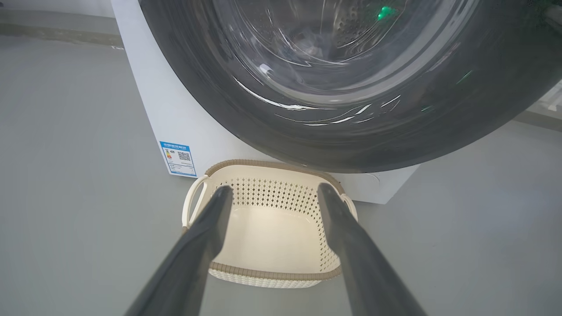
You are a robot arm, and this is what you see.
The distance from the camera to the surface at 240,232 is 479 millimeters.
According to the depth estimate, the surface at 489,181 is 733 millimeters from the camera.
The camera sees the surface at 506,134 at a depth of 1016 millimeters.
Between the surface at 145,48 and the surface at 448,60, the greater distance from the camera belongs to the surface at 145,48.
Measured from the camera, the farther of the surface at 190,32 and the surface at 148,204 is the surface at 148,204.
